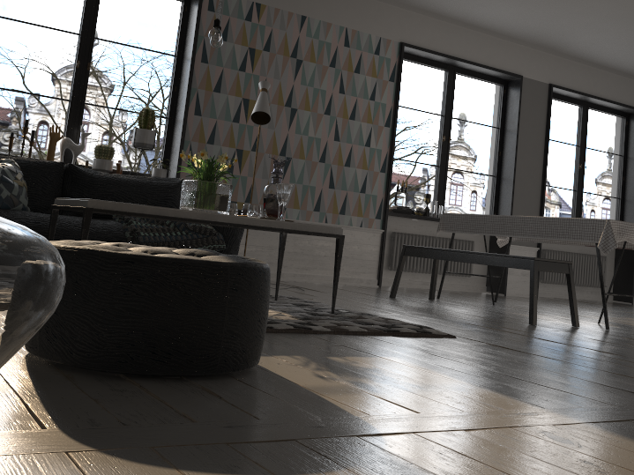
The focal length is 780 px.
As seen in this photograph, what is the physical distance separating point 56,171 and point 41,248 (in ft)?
17.1

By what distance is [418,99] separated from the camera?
46.8m

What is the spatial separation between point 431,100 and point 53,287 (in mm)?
48020

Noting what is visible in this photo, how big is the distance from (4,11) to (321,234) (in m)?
35.1

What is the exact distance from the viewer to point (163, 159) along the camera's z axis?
6.99 m

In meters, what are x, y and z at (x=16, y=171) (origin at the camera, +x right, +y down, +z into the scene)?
(-1.97, -0.44, 5.20)

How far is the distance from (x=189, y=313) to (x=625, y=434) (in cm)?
122

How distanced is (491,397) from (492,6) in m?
6.20

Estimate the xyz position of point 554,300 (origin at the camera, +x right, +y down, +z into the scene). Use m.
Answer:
(2.80, 0.74, 9.22)

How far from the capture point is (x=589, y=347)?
4214 mm

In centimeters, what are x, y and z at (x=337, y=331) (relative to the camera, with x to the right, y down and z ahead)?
(10, 44, 371)

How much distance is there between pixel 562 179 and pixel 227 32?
49536 mm

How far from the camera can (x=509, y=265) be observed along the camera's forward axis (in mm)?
5579

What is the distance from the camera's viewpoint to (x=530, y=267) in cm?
540

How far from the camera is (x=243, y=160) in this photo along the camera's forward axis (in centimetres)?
737

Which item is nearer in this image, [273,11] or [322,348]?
[322,348]

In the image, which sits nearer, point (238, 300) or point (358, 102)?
point (238, 300)

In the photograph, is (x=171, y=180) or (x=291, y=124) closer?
(x=171, y=180)

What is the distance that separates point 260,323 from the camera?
2.45 meters

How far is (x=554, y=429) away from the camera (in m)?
2.07

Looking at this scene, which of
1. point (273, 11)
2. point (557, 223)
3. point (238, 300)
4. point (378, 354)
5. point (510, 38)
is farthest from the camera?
point (510, 38)

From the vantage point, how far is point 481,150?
49506 mm

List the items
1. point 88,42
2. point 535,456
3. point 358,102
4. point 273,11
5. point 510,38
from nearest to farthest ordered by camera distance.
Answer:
point 535,456 → point 88,42 → point 273,11 → point 358,102 → point 510,38
